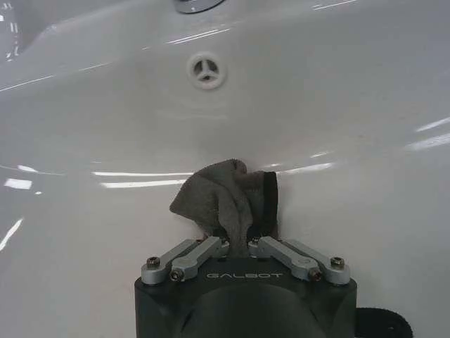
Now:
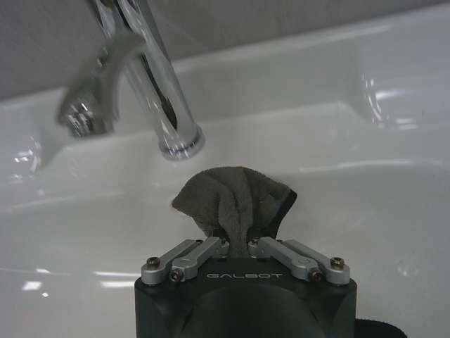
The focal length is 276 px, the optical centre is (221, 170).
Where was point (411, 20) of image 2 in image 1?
out of view
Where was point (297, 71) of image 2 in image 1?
out of view
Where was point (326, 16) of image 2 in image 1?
out of view
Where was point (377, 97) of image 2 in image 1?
out of view
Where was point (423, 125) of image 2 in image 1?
out of view
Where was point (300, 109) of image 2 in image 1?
out of view
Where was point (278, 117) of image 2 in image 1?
out of view
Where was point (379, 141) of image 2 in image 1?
out of view
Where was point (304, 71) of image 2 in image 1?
out of view
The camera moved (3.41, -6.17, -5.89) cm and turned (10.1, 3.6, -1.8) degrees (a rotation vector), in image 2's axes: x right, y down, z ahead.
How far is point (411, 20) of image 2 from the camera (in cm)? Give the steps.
Match in image 1: out of view, so can't triangulate
Estimated depth: about 23.6 cm
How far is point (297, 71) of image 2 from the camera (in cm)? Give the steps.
Match in image 1: out of view, so can't triangulate
Estimated depth: about 27.0 cm
